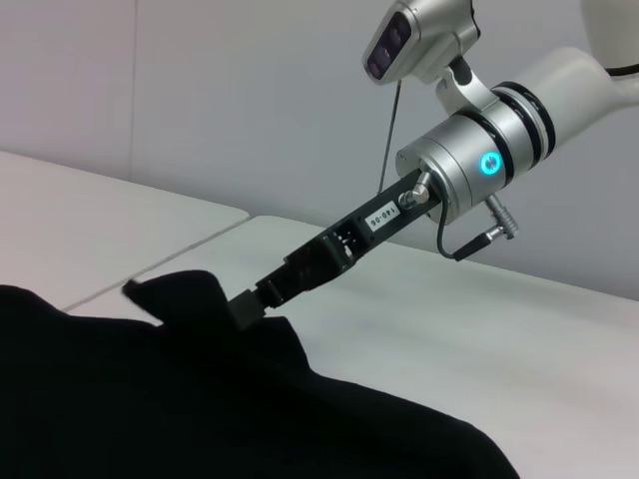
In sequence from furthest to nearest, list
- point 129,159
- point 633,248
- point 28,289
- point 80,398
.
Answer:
point 129,159 → point 633,248 → point 28,289 → point 80,398

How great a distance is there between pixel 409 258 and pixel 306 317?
236 mm

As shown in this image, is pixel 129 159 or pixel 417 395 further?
pixel 129 159

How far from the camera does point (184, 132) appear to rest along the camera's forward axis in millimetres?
873

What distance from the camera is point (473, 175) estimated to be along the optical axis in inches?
16.14

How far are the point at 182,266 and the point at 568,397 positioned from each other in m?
0.375

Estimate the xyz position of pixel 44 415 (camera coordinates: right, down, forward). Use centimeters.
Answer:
(-15.5, 10.0, 35.6)

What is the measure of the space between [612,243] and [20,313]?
0.666 metres

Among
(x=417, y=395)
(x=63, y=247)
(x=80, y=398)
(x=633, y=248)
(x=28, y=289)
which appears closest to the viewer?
(x=80, y=398)

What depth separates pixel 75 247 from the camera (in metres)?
0.630

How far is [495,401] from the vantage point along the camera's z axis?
1.496ft

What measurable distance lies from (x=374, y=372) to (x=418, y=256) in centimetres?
30.7

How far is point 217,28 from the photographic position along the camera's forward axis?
821mm

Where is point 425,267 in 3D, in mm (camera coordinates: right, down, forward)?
(134, 30, 723)

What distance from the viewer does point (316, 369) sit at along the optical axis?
0.464 m

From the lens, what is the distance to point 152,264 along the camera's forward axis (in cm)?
61.4

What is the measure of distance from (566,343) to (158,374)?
0.376 m

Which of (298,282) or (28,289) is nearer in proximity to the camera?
(298,282)

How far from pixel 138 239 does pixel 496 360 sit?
0.399m

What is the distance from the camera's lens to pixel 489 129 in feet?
1.364

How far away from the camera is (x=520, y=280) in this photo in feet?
2.376

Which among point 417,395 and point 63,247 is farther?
point 63,247

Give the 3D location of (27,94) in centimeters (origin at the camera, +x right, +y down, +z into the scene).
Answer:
(-42.5, -22.2, 91.6)
